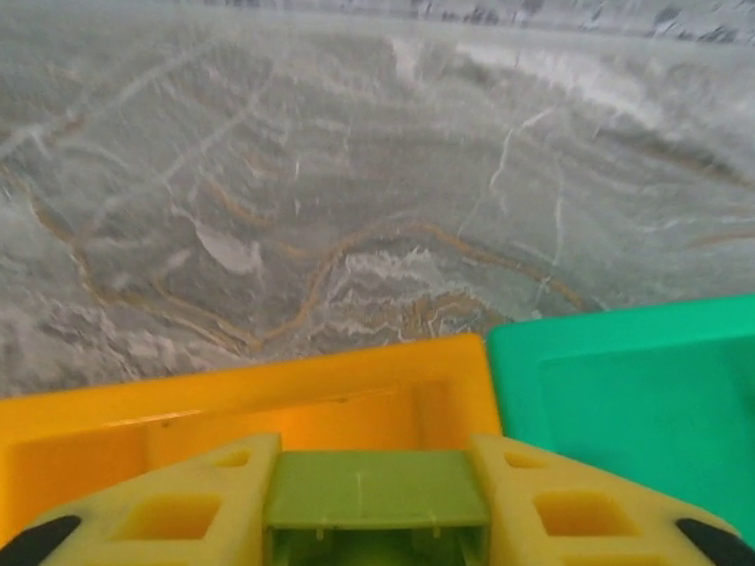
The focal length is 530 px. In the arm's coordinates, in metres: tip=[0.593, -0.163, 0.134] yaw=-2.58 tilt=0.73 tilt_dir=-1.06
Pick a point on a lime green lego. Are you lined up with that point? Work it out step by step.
Lime green lego: pixel (375, 493)
Going straight down, the gripper lands at: (375, 465)
Error right in the image: about 0.000 m
Error up in the image: about -0.002 m
Image right, in the arm's axes = (cos(yaw), sin(yaw)) = (cos(-2.58), sin(-2.58)) = (-0.846, -0.533)
Image up, in the arm's axes = (-sin(yaw), cos(yaw)) = (0.533, -0.846)
Move = error right * image right + error up * image up = 0.000 * (-0.846, -0.533) + (-0.002) * (0.533, -0.846) = (-0.001, 0.002) m
Target = tip + move = (0.593, -0.163) + (-0.001, 0.002) = (0.592, -0.161) m
Distance to move = sqrt((-0.001)^2 + 0.002^2) = 0.002 m
Lined up (within 0.02 m)? 0.002 < 0.02, so yes
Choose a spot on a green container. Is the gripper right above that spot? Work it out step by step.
Green container: pixel (647, 387)
Going straight down, the gripper lands at: (375, 465)
Error right in the image: about 0.107 m
Error up in the image: about 0.019 m
Image right, in the arm's axes = (cos(yaw), sin(yaw)) = (cos(-2.58), sin(-2.58)) = (-0.846, -0.533)
Image up, in the arm's axes = (-sin(yaw), cos(yaw)) = (0.533, -0.846)
Move = error right * image right + error up * image up = 0.107 * (-0.846, -0.533) + 0.019 * (0.533, -0.846) = (-0.080, -0.073) m
Target = tip + move = (0.593, -0.163) + (-0.080, -0.073) = (0.513, -0.236) m
Distance to move = sqrt((-0.080)^2 + (-0.073)^2) = 0.108 m
Lined up (within 0.02 m)? 0.108 >= 0.02, so no
